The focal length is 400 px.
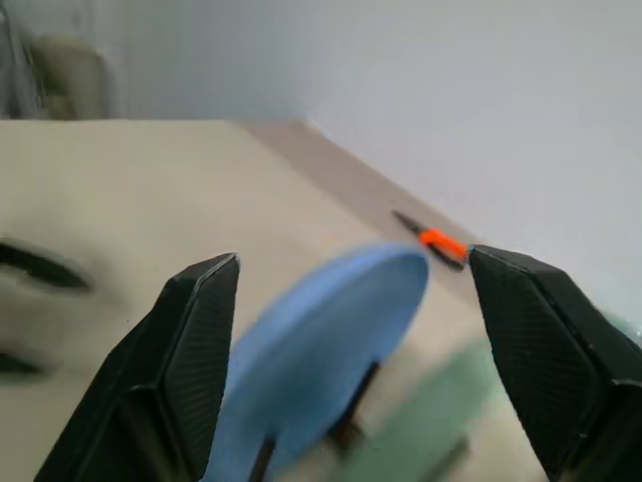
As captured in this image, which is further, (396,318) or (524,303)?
(396,318)

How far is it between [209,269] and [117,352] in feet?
0.083

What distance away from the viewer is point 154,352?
61mm

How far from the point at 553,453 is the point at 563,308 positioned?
0.083ft

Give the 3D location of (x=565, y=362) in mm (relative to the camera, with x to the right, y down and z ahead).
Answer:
(40, 20, 63)

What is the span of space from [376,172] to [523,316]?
2.422 feet

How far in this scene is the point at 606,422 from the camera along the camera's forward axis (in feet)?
0.191

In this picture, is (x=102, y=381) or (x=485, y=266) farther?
(x=485, y=266)

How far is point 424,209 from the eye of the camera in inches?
28.67

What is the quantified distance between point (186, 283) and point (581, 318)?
0.069 m

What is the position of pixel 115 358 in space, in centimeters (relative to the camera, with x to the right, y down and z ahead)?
(-3.1, 1.8, 6.1)

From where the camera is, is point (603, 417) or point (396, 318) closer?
point (603, 417)

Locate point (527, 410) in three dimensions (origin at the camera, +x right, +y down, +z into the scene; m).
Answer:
(0.040, 0.032, 0.075)

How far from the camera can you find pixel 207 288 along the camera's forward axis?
0.252ft

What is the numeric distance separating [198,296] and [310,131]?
0.855m

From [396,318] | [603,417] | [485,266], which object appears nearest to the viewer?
[603,417]

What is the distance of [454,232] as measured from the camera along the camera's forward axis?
2.260 feet

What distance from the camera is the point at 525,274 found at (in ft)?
0.244

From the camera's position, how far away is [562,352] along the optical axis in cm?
6.4

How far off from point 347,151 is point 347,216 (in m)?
0.249

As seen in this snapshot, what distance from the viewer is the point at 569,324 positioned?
0.209 ft

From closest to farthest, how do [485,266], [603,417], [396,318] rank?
[603,417]
[485,266]
[396,318]

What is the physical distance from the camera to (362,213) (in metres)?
0.660
